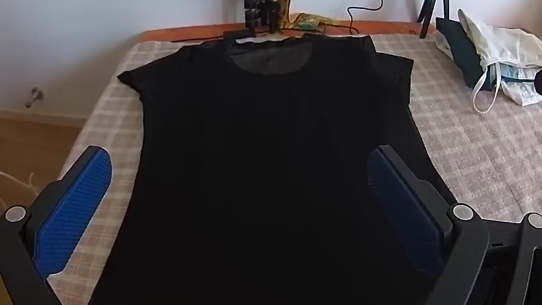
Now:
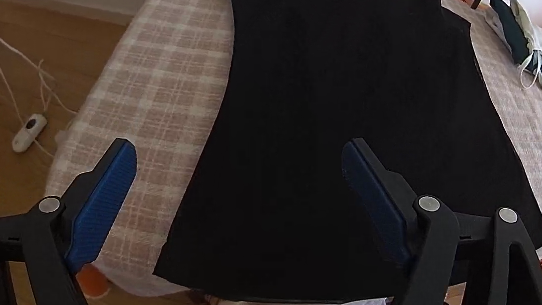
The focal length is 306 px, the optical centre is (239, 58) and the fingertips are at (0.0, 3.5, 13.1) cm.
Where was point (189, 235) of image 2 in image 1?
out of view
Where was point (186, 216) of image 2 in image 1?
[100, 298]
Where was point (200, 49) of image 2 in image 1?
[117, 168]
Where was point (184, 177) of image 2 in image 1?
[98, 271]
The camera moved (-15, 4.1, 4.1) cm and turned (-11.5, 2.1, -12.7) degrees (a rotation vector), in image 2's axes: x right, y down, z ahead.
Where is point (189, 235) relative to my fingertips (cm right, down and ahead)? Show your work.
In image 1: out of view, so can't triangulate
Depth by eye ~ 18.1 cm
Right of the camera ~ -3.4 cm
Down from the camera ~ 12.1 cm
From the fingertips = (right, down, depth) - fingertips = (-3.4, 12.1, 18.1) - (0.0, 3.5, 13.1) = (-3.4, 8.6, 5.0) cm
Would closing now pinch that exact spot? no
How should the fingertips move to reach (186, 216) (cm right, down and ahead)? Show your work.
In image 1: (100, 298)
Lens distortion: too large to triangulate
Depth by eye ~ 19.1 cm
Right of the camera ~ -3.7 cm
Down from the camera ~ 11.1 cm
From the fingertips = (right, down, depth) - fingertips = (-3.7, 11.1, 19.1) - (0.0, 3.5, 13.1) = (-3.7, 7.6, 6.0) cm
Would closing now pinch that exact spot? no
